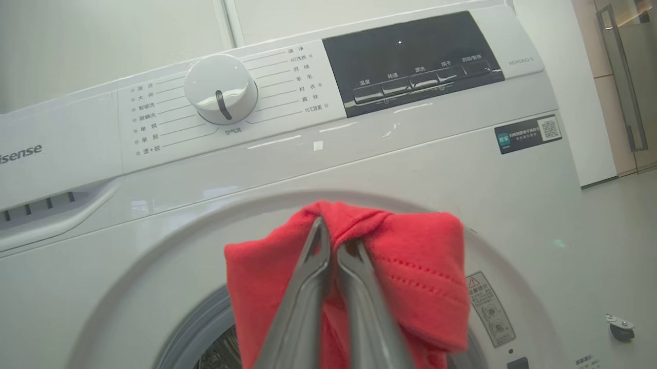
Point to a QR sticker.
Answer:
(528, 134)

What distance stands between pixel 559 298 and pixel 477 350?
7.5 centimetres

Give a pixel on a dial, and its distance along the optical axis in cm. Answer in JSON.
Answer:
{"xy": [220, 87], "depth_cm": 18.4}

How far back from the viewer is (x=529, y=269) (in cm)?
18.9

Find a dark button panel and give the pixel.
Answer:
[410,56]

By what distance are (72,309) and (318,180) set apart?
0.20 meters

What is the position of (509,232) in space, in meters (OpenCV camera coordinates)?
(0.135, 0.025, 0.187)

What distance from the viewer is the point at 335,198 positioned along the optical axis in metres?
0.19

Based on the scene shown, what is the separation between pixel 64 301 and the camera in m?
0.17

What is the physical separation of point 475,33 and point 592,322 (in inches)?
10.15

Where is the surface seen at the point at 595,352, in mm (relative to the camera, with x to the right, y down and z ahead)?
(219, 127, 194)

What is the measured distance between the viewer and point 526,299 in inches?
7.73

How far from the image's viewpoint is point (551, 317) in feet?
0.63

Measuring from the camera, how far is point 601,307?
0.637 ft

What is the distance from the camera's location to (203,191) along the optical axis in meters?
0.18

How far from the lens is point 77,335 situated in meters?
0.17
